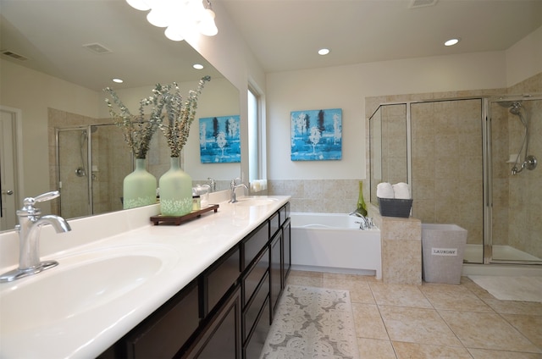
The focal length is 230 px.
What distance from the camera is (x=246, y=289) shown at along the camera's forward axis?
102cm

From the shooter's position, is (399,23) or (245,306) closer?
(245,306)

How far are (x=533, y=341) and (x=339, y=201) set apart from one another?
208cm

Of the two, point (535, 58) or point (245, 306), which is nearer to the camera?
point (245, 306)

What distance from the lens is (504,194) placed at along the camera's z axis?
283 centimetres

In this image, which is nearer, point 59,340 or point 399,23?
point 59,340

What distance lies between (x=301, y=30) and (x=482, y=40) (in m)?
2.12

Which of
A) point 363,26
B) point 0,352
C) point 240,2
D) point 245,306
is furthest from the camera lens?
point 363,26

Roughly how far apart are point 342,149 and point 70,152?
3008mm

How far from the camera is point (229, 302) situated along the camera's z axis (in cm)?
85

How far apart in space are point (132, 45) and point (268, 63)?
91.6 inches

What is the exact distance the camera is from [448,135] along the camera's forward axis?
116 inches

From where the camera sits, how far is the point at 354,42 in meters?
2.72

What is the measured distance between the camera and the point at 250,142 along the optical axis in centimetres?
310

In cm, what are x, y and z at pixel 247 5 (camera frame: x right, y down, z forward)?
(-21, -154, 207)

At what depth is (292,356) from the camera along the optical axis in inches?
53.1

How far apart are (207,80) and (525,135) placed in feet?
11.3

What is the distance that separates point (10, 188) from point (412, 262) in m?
2.67

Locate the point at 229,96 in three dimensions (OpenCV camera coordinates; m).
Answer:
(-0.37, -0.75, 2.11)

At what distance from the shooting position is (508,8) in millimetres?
2170

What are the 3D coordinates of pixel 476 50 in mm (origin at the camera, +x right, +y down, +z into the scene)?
(2554, -1606, 2906)

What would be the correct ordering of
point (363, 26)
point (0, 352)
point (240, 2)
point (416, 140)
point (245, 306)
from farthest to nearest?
1. point (416, 140)
2. point (363, 26)
3. point (240, 2)
4. point (245, 306)
5. point (0, 352)

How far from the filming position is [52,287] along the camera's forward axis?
59 centimetres
